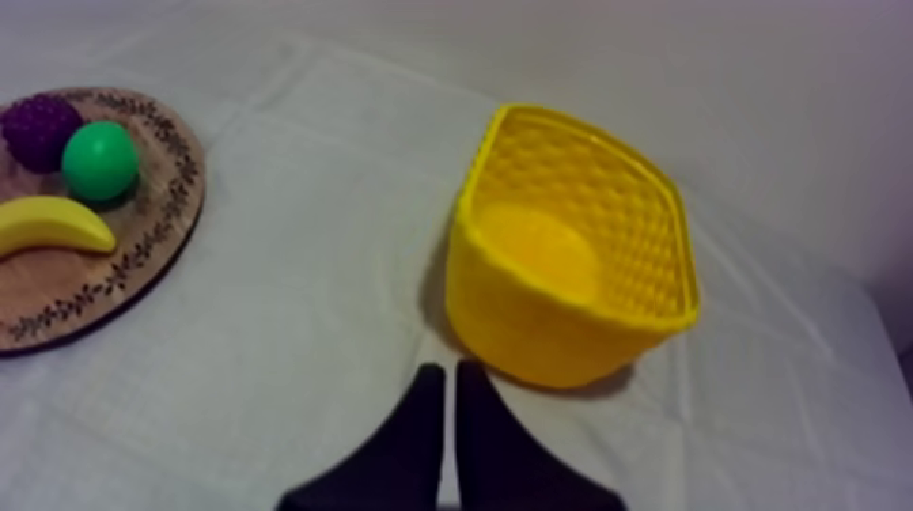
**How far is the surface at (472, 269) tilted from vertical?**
9 deg

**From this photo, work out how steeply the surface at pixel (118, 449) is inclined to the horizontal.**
0 deg

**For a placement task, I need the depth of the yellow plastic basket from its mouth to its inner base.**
11 centimetres

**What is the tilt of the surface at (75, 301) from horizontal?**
7 deg

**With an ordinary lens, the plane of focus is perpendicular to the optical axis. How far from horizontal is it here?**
46 deg

